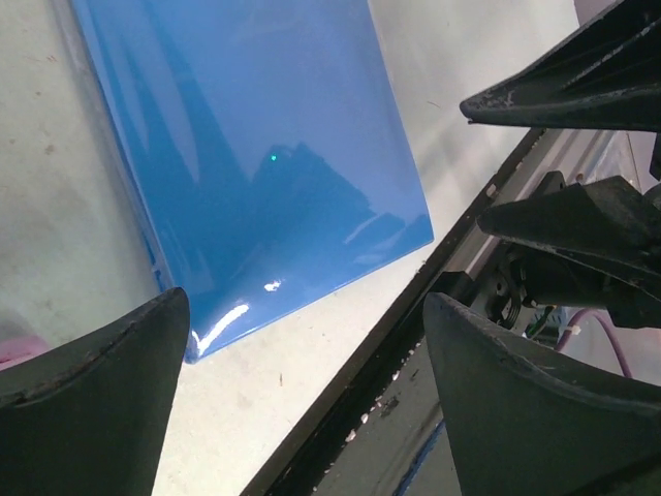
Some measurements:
Can you tell if your hand is to the left of the blue folder?
no

Would a 10 cm advance along the gripper axis leave the fingertips short of the level of the blue folder?
no

